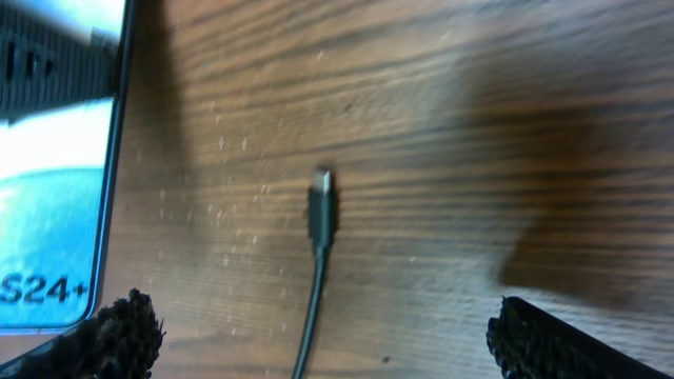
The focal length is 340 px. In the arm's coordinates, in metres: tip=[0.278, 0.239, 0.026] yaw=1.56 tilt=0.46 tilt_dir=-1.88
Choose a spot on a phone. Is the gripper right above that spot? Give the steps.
Phone: pixel (66, 37)
Where the gripper would land: (378, 254)
Gap right in the image ≈ -0.108 m
Gap up in the image ≈ 0.077 m
Image right, in the arm's axes = (cos(yaw), sin(yaw)) = (cos(1.56), sin(1.56)) = (0.011, 1.000)
Image up, in the arm's axes = (-sin(yaw), cos(yaw)) = (-1.000, 0.011)
Move = gap right × image right + gap up × image up = -0.108 × (0.011, 1.000) + 0.077 × (-1.000, 0.011) = (-0.078, -0.107) m
Goal = tip + move = (0.278, 0.239) + (-0.078, -0.107) = (0.200, 0.132) m
Length of the move = √((-0.078)² + (-0.107)²) = 0.132 m
Lined up (within 0.02 m)? 0.132 ≥ 0.02, so no
